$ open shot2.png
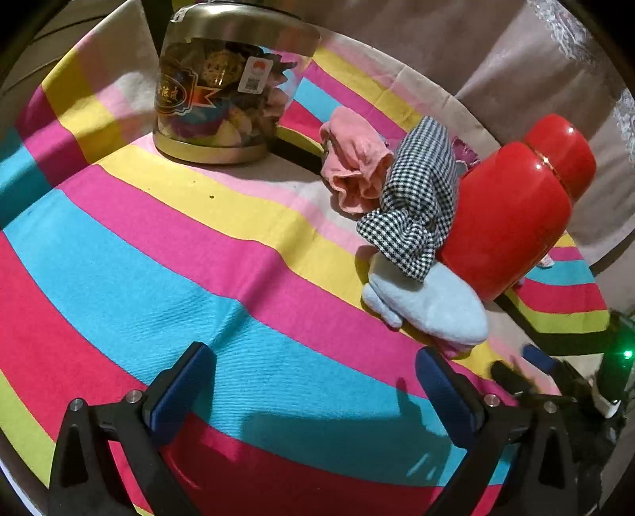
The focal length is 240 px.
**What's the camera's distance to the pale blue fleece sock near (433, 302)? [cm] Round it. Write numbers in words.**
Seventeen centimetres

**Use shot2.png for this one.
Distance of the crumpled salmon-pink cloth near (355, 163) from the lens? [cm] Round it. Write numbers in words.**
Nineteen centimetres

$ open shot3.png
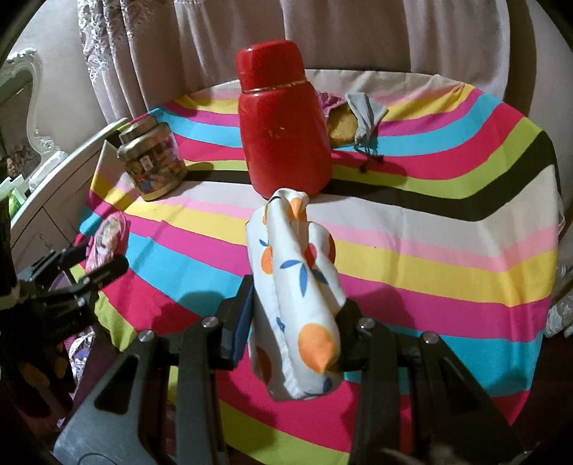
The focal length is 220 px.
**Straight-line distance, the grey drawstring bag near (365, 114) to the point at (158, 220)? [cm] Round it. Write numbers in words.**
Forty-six centimetres

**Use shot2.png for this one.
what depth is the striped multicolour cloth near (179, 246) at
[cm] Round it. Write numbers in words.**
Thirteen centimetres

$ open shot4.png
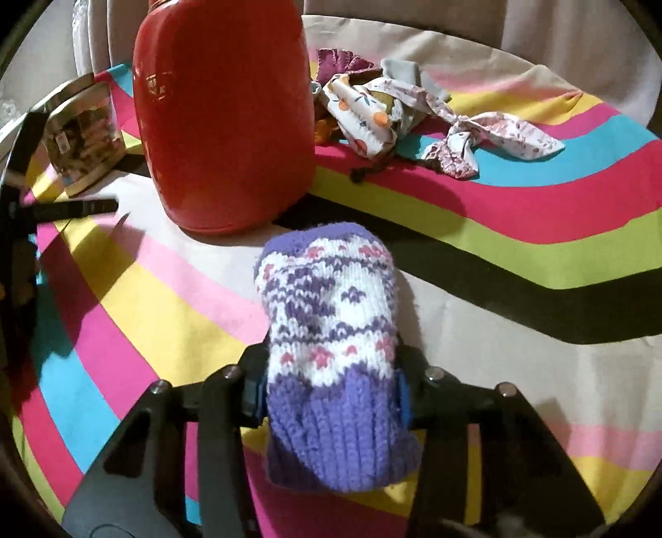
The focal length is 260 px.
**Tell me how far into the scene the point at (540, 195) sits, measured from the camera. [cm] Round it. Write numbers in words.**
Eighteen centimetres

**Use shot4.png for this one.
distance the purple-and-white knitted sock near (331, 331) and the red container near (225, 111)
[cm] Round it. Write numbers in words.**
Twelve centimetres

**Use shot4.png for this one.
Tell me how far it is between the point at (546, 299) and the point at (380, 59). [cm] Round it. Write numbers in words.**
Thirty-four centimetres

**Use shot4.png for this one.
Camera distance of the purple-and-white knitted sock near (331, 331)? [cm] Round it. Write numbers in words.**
Nine centimetres

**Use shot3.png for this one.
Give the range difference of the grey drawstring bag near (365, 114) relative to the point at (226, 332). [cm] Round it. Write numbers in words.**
Thirty-three centimetres

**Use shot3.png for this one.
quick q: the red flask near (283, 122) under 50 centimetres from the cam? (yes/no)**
Yes

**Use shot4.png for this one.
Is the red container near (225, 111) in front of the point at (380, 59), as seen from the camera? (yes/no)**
Yes

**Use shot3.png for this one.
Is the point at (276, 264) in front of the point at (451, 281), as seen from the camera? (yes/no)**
Yes

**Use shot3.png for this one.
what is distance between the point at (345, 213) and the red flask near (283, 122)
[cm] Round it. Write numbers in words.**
Fourteen centimetres

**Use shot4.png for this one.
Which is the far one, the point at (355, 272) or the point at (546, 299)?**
The point at (546, 299)

